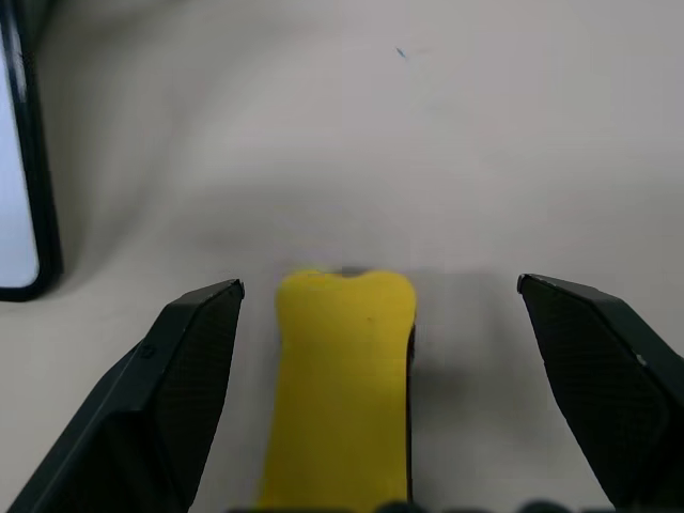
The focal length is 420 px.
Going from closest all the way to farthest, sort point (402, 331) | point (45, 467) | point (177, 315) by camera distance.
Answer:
point (45, 467), point (177, 315), point (402, 331)

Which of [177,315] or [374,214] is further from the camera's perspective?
[374,214]

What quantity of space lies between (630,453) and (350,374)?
5.6 cm

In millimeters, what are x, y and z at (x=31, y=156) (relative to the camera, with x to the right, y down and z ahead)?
(-86, -28, 118)

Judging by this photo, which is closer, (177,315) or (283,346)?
(177,315)

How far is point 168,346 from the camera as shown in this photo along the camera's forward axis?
68 mm

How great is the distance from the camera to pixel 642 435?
0.063m

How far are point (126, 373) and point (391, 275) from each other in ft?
0.224

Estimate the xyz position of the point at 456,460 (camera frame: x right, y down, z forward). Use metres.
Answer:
(0.031, 0.052, 0.108)

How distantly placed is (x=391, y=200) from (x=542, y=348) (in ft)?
0.230

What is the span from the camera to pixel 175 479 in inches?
2.60

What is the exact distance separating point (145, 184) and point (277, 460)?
0.103 meters

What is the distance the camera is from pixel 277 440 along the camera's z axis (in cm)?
9.6

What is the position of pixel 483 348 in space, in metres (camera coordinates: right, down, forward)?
(0.041, 0.026, 0.118)

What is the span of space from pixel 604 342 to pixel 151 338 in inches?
3.01

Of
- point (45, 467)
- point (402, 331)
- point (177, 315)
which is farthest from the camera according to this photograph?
point (402, 331)

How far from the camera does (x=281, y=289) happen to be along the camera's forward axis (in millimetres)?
114

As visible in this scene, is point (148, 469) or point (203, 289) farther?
point (203, 289)

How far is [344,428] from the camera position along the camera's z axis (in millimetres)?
96

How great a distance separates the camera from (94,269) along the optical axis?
0.449 feet

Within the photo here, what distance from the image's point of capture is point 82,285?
0.135 metres

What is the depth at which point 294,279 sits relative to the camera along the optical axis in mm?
115

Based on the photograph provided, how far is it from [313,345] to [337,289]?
0.64 inches
